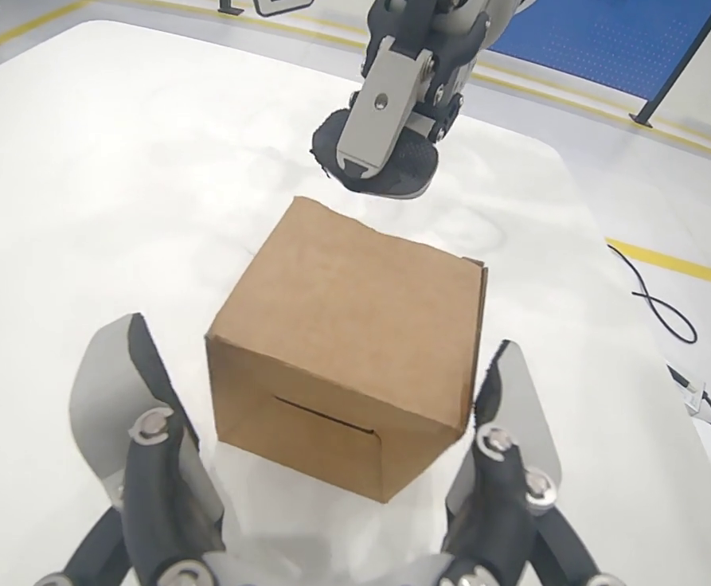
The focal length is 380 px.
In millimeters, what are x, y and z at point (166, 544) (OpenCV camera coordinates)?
(-32, 42, 57)

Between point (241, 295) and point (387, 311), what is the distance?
46mm

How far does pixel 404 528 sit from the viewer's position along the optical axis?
15.2cm

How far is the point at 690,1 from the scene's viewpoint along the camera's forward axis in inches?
92.22

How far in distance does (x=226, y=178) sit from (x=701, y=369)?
158.2 cm

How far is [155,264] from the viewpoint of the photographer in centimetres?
21.8

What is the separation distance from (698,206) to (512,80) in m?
1.436

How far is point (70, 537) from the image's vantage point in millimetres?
119

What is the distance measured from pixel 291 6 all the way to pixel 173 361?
0.657 feet

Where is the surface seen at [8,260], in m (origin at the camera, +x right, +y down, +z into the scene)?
(-0.190, -0.019, 0.195)

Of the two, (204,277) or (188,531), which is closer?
(188,531)

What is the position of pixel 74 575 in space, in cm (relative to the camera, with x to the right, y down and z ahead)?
(-5.2, 5.2, 5.9)

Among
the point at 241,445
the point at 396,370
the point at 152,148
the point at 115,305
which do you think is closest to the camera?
the point at 396,370

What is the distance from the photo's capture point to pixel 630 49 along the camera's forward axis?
2.610m

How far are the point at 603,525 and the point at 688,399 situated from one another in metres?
1.165

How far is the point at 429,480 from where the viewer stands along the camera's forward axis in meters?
0.169

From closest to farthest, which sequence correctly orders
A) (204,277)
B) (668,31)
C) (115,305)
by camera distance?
(115,305) < (204,277) < (668,31)

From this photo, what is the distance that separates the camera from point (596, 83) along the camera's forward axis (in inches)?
110.39

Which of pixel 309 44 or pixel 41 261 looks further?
pixel 309 44

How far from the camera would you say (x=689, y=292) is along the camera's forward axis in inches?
59.66

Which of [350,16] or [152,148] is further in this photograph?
[350,16]

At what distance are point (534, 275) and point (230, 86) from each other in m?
0.346

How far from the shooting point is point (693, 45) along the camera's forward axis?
8.154ft
